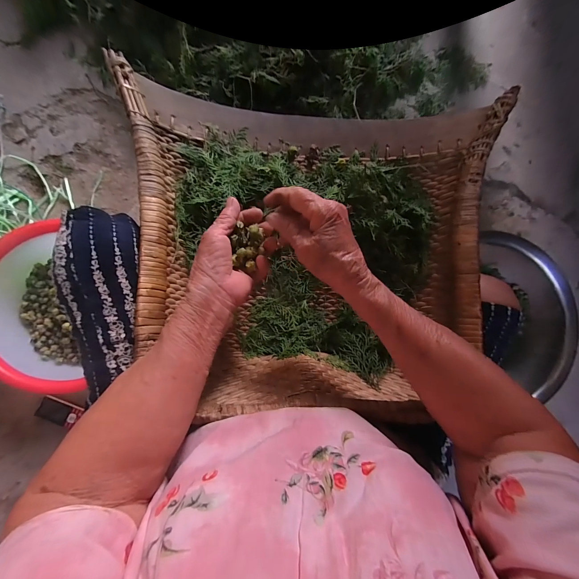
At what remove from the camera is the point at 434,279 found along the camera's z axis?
0.373 meters

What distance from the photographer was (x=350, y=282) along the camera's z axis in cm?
25.8

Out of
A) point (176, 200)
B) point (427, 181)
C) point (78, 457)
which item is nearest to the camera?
point (78, 457)

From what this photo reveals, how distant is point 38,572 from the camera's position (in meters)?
0.148

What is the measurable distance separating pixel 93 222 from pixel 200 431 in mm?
245

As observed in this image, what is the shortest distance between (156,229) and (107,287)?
0.082 metres

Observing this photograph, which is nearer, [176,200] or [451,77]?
[176,200]

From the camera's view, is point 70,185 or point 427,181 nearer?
point 427,181

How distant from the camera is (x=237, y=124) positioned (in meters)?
0.401

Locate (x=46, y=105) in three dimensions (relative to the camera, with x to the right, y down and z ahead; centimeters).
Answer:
(-63.6, -48.2, 70.0)

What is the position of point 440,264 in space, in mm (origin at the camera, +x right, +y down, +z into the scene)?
(209, -34, 368)

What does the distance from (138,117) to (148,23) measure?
56.8 cm

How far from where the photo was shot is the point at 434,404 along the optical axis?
0.840 ft

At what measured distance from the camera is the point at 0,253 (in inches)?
22.95

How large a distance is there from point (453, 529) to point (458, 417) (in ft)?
0.267

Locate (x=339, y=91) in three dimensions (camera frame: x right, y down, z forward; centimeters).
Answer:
(13.8, -54.7, 73.6)

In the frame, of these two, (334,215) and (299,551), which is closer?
(299,551)

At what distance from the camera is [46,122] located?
70.2 cm

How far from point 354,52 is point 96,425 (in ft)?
3.144

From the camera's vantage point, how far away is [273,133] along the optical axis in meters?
0.412

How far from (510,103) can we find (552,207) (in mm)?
744

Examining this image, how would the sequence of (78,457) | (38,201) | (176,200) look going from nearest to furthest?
(78,457), (176,200), (38,201)

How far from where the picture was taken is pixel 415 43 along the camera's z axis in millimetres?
806
